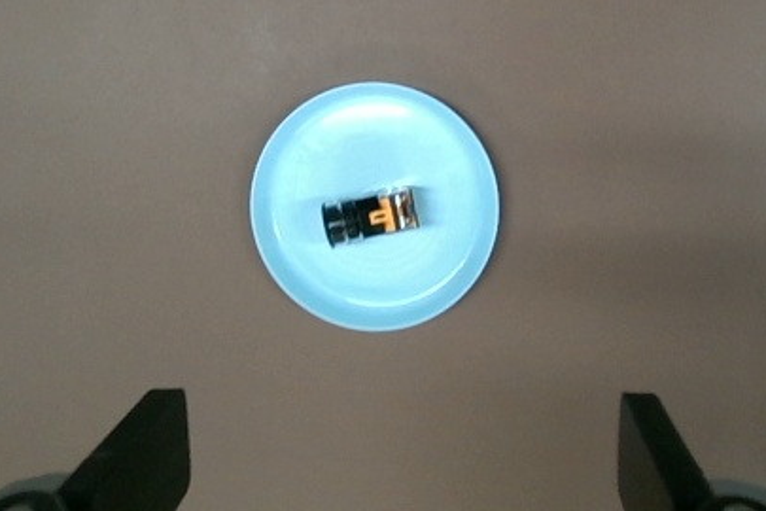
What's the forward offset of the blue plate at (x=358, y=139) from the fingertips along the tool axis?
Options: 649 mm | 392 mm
392 mm
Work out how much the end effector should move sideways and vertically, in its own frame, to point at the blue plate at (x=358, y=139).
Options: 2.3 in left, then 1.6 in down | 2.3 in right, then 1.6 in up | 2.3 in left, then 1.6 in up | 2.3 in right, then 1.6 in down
2.3 in left, then 1.6 in up
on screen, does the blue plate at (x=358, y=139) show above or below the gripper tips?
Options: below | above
above
